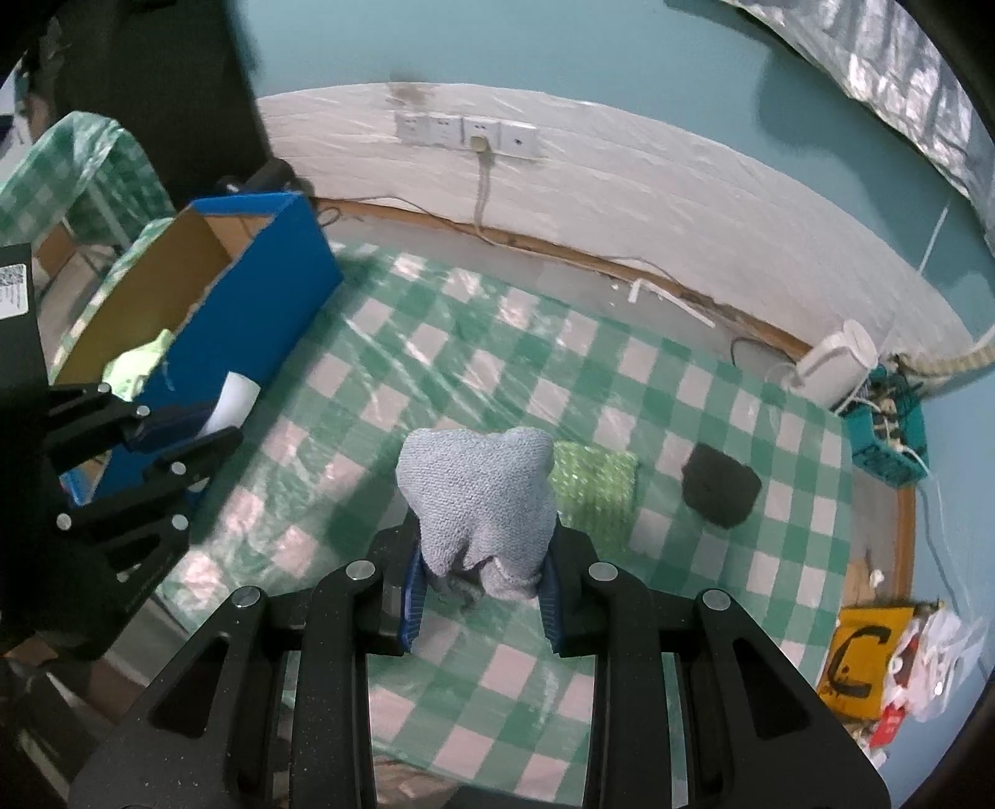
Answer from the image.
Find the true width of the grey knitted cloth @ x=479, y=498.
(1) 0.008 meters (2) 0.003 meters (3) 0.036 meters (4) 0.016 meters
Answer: 3
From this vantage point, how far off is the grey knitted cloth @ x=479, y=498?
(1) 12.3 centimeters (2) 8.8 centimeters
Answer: 2
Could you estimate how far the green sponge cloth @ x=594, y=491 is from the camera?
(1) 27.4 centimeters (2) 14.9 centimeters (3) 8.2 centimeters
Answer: 1
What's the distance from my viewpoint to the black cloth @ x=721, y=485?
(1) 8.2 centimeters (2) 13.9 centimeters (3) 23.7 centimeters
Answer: 3
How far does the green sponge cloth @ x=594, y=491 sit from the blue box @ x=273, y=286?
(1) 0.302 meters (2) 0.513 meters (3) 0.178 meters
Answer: 1
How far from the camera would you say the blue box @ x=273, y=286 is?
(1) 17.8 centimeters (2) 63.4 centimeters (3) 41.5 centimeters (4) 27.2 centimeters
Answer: 4
